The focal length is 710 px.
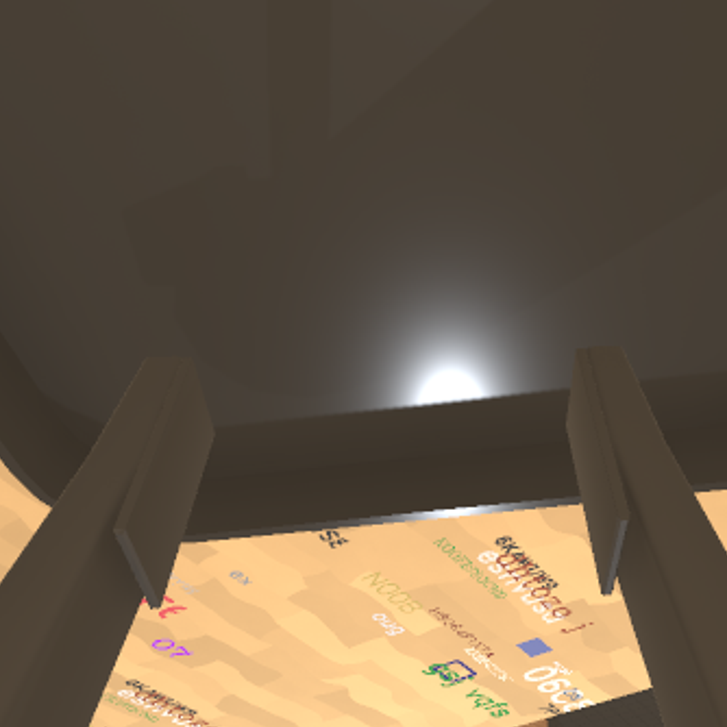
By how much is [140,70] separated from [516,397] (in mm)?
178

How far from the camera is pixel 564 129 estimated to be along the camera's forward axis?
20.5 cm

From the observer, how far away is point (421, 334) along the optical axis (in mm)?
265

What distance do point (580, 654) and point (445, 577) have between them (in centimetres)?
11.4

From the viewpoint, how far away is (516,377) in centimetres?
27.7

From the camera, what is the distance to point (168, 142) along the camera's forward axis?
0.724ft

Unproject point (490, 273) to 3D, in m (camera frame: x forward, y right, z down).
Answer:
(0.244, 0.045, -0.032)

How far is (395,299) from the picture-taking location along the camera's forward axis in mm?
255

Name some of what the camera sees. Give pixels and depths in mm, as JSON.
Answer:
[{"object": "tray", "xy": [429, 55], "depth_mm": 194}]

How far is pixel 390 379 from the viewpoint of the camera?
0.927 ft

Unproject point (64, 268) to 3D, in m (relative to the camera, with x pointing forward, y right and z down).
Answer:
(0.258, -0.102, -0.034)

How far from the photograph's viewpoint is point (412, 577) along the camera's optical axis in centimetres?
38.2

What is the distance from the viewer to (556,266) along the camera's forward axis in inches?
9.44
